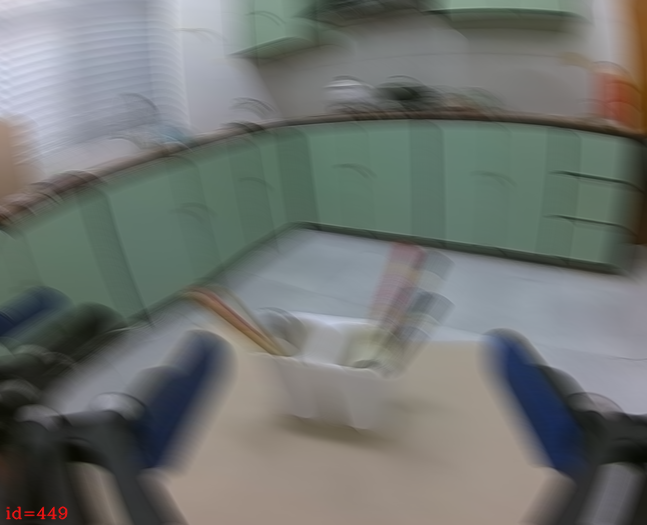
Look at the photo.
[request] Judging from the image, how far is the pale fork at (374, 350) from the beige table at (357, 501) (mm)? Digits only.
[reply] 176
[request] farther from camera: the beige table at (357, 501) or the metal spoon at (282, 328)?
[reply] metal spoon
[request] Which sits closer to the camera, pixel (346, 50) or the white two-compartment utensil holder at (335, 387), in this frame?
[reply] white two-compartment utensil holder at (335, 387)
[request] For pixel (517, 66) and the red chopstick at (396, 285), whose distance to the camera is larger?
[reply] pixel (517, 66)
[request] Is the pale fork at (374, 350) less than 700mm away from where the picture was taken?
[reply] yep
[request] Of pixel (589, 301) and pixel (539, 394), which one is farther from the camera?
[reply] pixel (589, 301)
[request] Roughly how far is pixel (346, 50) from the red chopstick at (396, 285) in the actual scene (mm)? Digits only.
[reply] 2392
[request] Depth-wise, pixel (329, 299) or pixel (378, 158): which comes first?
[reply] pixel (329, 299)
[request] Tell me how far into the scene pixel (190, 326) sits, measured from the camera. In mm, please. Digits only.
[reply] 1494
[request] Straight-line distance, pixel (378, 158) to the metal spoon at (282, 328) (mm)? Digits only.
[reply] 1621
